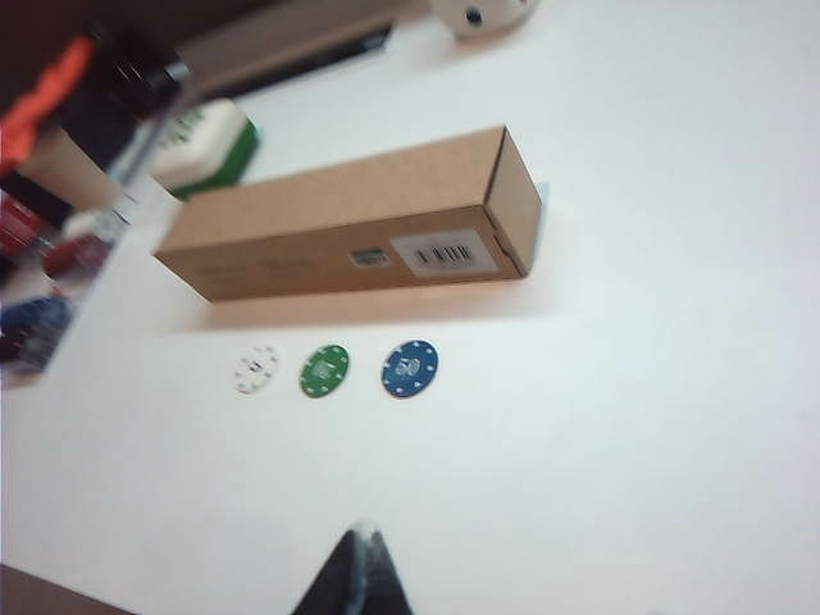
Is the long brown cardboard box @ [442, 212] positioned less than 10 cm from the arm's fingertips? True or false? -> false
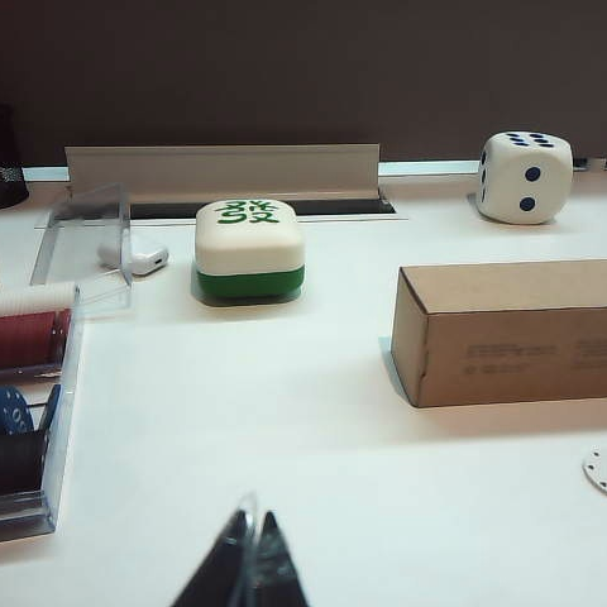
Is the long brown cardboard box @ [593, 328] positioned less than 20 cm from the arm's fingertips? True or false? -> false
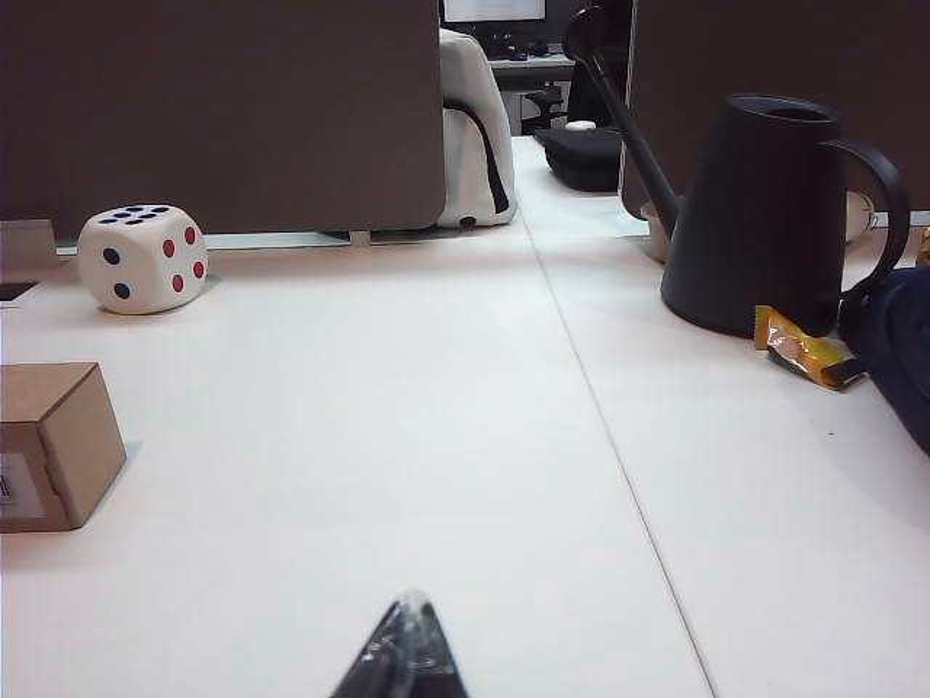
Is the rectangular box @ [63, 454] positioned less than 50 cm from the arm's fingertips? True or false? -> true
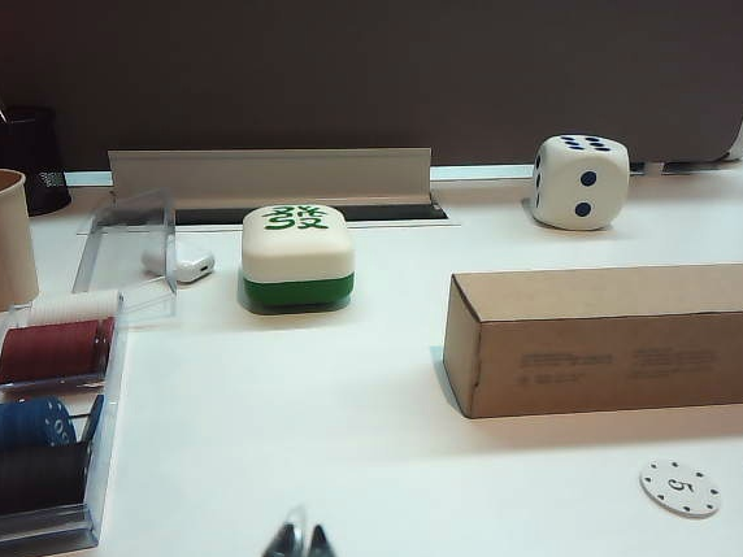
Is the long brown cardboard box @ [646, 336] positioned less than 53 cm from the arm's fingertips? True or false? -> true
